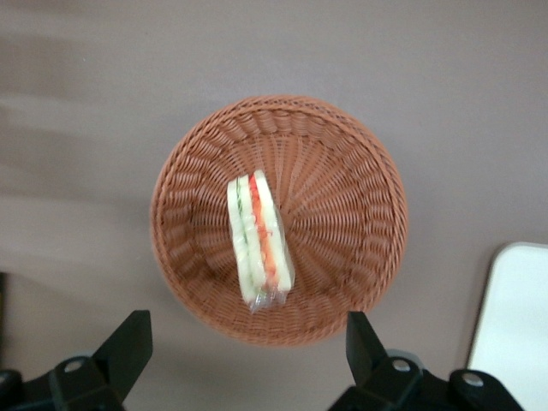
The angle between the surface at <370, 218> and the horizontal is 61°.
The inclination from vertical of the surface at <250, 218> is 44°.
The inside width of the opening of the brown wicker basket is 27.4 cm.
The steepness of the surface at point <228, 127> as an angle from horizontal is 60°.
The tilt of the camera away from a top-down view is 8°.
